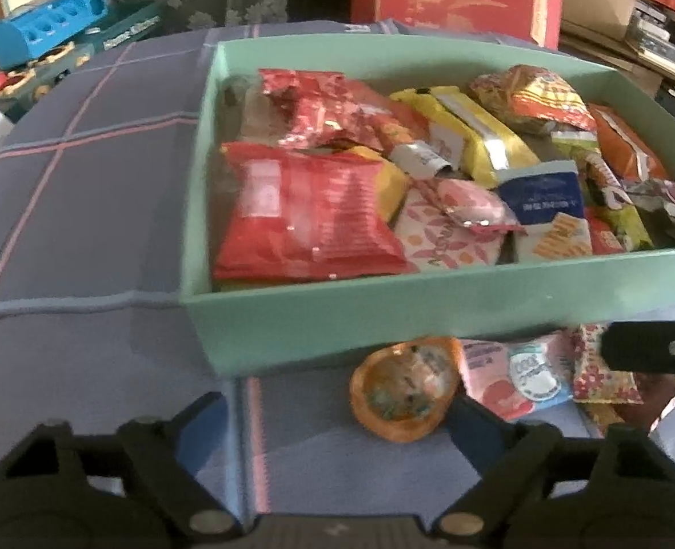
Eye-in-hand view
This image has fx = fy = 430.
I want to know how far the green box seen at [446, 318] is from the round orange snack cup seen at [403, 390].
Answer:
Approximately 1.3 inches.
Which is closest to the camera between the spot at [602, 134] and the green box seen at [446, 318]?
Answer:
The closer one is the green box seen at [446, 318].
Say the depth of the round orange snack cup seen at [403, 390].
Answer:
The round orange snack cup seen at [403, 390] sits about 6.1 inches away.
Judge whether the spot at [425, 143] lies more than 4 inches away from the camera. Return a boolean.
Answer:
True
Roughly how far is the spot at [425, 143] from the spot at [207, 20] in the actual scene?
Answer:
I'd say 32.4 inches.
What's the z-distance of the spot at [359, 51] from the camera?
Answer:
Depth: 11.5 inches.
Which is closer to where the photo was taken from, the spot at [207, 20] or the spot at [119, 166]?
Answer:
The spot at [119, 166] sits closer.
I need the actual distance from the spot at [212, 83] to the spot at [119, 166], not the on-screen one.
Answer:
~3.5 inches
